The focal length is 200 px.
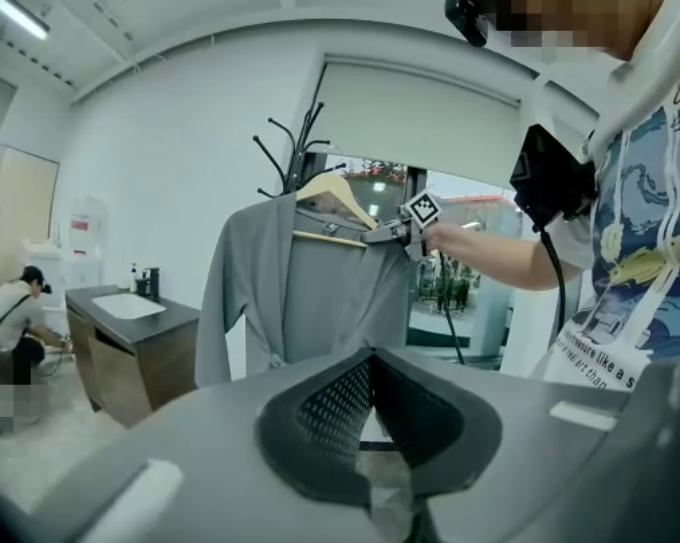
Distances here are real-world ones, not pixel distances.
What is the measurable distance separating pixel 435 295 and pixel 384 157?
37.01 inches

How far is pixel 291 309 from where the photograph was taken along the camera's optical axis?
507 millimetres

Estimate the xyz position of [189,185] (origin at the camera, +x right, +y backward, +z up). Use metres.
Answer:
(-0.932, -1.059, 0.493)

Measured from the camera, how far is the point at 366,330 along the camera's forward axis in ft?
1.67

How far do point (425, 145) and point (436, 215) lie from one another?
2.996 feet

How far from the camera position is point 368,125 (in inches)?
40.87

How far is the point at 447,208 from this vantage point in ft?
3.71

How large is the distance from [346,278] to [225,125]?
126.1 cm

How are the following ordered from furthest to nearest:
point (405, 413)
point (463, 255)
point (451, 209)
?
point (451, 209) → point (463, 255) → point (405, 413)

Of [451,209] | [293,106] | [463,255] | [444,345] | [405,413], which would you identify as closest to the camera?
[405,413]

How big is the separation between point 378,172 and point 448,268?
79.4 cm

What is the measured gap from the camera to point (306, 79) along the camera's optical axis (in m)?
0.92

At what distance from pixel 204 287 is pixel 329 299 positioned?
92.4 centimetres

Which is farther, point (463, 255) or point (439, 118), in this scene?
point (439, 118)

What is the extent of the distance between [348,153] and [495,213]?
106.3cm

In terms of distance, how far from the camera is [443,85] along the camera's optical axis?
0.94m

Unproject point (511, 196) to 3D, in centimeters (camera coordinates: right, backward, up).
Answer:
(117.9, -104.0, 51.1)

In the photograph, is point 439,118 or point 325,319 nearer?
point 325,319

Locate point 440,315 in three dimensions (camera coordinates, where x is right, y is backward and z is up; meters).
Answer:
(0.682, -1.277, -0.318)

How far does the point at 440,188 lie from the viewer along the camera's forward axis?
1112mm

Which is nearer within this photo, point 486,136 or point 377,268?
point 377,268

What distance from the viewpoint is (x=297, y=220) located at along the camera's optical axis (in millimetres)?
482

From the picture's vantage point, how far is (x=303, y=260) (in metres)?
0.49
